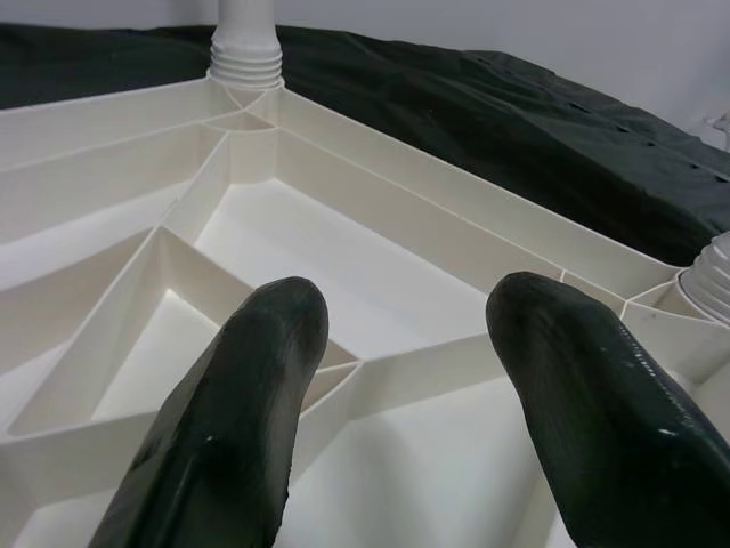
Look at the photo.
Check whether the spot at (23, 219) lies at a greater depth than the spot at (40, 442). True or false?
True

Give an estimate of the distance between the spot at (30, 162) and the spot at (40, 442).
5.2 in

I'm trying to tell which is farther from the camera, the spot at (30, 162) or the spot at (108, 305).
The spot at (30, 162)

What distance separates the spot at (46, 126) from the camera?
8.1 in

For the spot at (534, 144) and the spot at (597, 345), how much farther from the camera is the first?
11.4 in

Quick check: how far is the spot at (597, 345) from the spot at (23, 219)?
8.5 in

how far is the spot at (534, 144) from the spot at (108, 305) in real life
12.4 in

